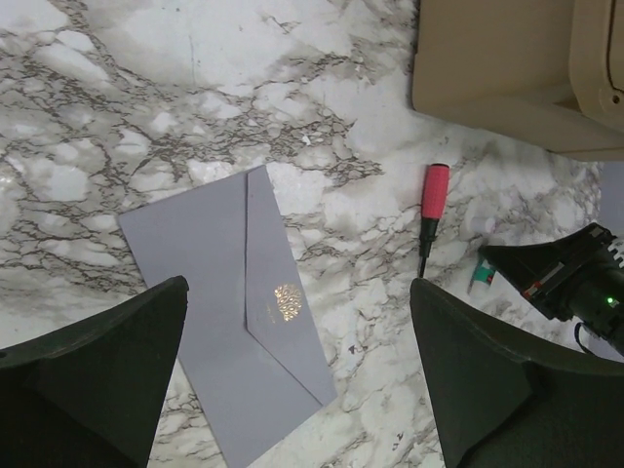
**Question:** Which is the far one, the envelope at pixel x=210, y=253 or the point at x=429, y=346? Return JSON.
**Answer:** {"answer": "envelope at pixel x=210, y=253"}

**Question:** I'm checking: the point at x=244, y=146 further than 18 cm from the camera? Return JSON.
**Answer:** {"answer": true}

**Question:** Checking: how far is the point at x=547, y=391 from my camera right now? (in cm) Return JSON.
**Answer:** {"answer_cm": 6.3}

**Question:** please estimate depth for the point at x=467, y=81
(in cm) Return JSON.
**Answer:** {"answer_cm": 31.5}

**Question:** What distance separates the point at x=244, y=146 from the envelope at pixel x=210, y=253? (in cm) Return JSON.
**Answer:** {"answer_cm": 8.3}

